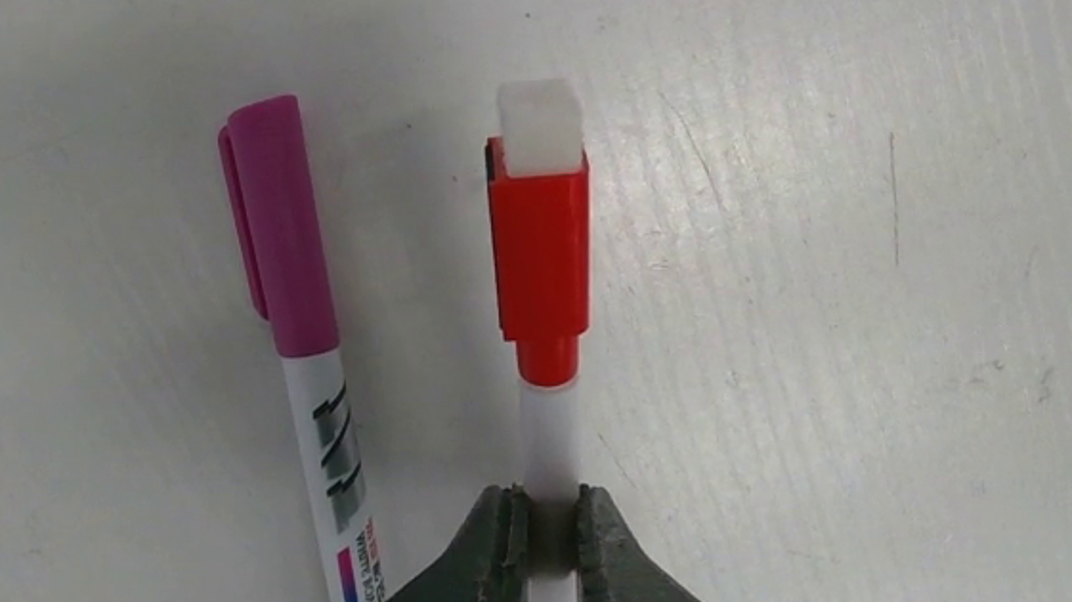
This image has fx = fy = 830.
Looking at this photo, is the purple cap near <258, 138> or the red cap near <534, 203> farther from where the picture was taken?
Answer: That's the purple cap.
How far apart are the purple cap near <258, 138> and the red cap near <534, 203> in real space, point to point?
Answer: Close to 5.8 centimeters.
Determine whether the purple cap near <258, 138> is wider than 3 centimeters. Reply YES or NO.
Answer: NO.
What is the longest measurement of the purple cap near <258, 138>?
Answer: I'd say 4.1 centimeters.
